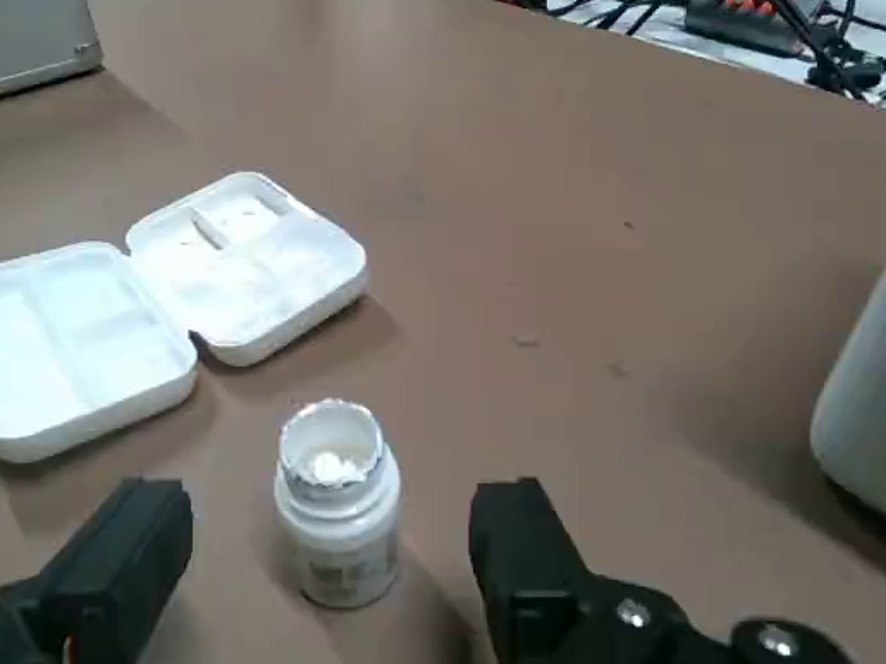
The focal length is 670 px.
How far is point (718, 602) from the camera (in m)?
0.181
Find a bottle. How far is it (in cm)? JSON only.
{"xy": [338, 479], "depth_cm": 15.5}
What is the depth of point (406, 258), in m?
0.313
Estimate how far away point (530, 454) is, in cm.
22.3
